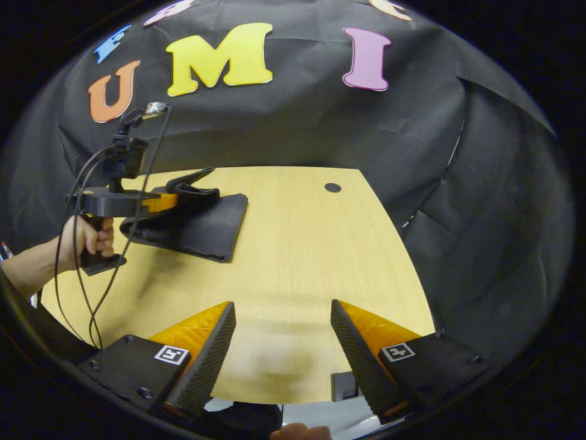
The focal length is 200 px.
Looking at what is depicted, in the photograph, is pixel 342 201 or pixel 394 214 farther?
pixel 394 214

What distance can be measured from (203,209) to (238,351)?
1.318 feet

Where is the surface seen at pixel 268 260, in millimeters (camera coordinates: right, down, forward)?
(-49, 93, 392)

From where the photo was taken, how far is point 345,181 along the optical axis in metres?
0.652

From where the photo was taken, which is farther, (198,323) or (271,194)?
(271,194)

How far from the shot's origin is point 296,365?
223 mm

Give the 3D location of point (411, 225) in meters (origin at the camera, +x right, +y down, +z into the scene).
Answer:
(0.639, 0.027, 0.916)

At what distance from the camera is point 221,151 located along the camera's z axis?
63.6 cm

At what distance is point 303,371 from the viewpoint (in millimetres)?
212

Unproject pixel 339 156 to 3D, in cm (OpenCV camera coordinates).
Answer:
(17.9, -27.2, 69.6)

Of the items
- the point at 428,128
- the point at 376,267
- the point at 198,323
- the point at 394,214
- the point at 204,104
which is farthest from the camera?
the point at 394,214

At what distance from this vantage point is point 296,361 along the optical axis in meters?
0.228

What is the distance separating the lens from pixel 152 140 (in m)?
0.550

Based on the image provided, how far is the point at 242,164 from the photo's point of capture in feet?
2.292

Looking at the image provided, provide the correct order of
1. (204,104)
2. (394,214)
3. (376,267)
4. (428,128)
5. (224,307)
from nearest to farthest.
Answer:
(224,307) < (376,267) < (204,104) < (428,128) < (394,214)

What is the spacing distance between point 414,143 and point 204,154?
0.812m

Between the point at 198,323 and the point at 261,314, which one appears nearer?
the point at 198,323

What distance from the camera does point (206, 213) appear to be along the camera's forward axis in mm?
477

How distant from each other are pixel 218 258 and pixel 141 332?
0.256 m

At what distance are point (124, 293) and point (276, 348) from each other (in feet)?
1.174

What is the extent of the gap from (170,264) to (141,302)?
0.124m

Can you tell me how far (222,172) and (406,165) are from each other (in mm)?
735

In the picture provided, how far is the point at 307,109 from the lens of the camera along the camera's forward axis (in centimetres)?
53.3
